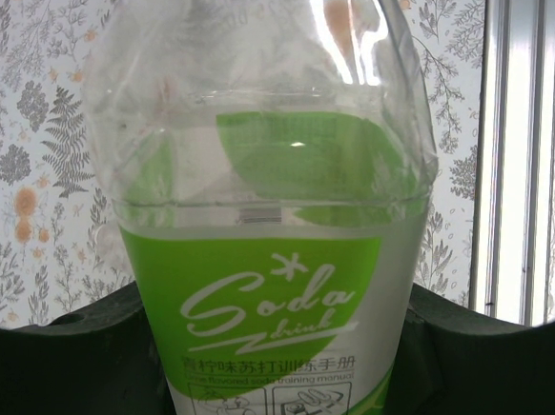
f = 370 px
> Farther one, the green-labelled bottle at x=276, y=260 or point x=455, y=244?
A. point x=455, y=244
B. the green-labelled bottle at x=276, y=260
A
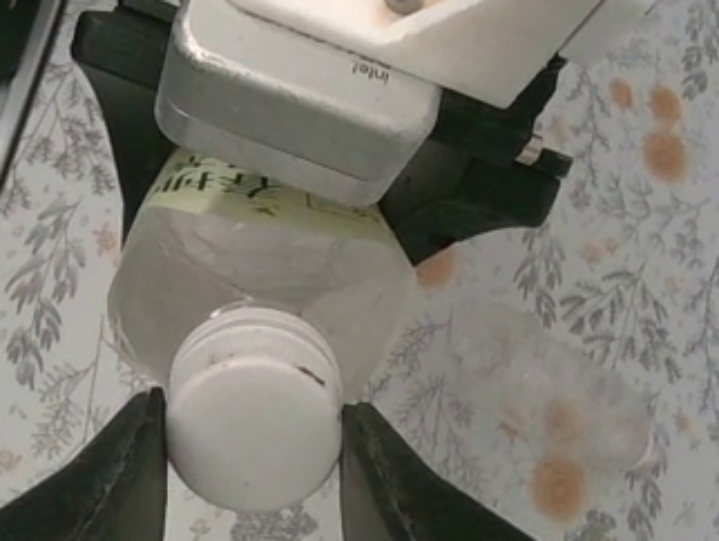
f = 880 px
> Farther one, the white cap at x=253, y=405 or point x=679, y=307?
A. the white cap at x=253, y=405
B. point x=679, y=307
B
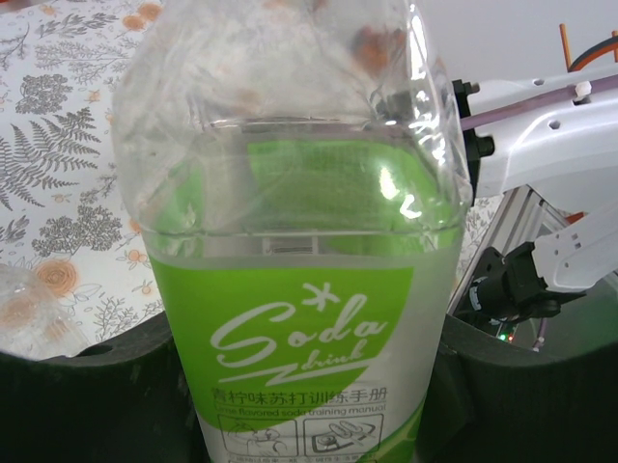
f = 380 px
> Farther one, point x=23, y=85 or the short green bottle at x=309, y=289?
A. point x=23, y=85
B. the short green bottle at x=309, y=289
A
